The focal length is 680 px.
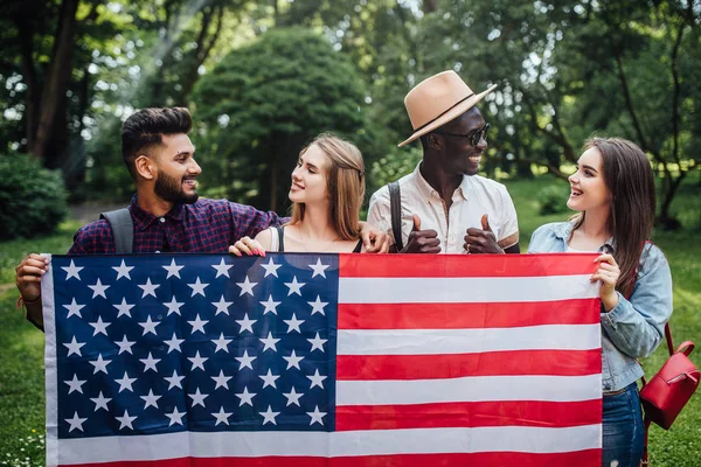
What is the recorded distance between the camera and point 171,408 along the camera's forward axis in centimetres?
331

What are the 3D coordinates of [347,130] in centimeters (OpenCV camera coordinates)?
(-7, -264, 1730)

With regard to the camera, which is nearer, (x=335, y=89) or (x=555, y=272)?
(x=555, y=272)

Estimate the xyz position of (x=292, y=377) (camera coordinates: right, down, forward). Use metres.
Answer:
(-0.28, 0.71, 3.33)

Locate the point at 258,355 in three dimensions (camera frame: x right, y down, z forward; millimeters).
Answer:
(-453, 603, 3348)

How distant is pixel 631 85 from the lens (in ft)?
58.1

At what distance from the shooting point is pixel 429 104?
12.7 feet

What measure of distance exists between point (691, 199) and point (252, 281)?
75.8 feet

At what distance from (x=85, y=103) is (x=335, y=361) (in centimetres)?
3416

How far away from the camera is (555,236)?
3.53 meters

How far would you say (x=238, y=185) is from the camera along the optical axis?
18.5 metres

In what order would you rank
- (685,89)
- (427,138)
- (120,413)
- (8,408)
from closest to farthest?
(120,413) < (427,138) < (8,408) < (685,89)

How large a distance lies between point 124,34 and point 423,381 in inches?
1170

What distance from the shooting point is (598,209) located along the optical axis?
3.33 meters

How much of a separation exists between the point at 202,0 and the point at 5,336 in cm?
2464

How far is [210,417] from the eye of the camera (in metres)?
3.31

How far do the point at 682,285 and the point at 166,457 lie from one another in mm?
10462

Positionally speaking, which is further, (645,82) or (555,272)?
(645,82)

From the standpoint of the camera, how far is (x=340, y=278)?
11.1 feet

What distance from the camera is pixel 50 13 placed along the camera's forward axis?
2436 centimetres

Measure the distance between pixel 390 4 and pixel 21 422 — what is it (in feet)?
96.8

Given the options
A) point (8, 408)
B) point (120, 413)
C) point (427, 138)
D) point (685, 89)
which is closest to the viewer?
point (120, 413)
